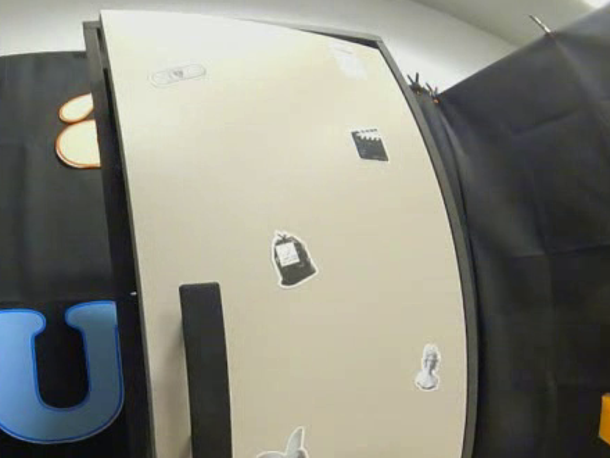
What depth would a depth sensor at the camera report for the spot at x=411, y=120, in inches? Number only.
21
Compute the depth of the cabinet door seen at x=312, y=342 in camera coordinates. In inches, please. Number only.
15
Order the spot at x=64, y=267 and the spot at x=345, y=251 by distance to the camera: which is closest?
spot at x=345, y=251
Tell me the distance between the camera and the spot at x=187, y=50. In inches, please. Number only.
17
Which has the lower depth value, the spot at x=78, y=156 or the spot at x=259, y=153?
spot at x=259, y=153
Compute the norm of the vector from the spot at x=345, y=251 to the cabinet door seen at x=312, y=342. In inches, please. Number only.
4
In this image, is the spot at x=214, y=210 over 8.8 inches away from the camera? Yes or no?
Yes
Report the point-to-point distance between the spot at x=64, y=267 and the spot at x=411, y=120. In inches, please. Number only.
26
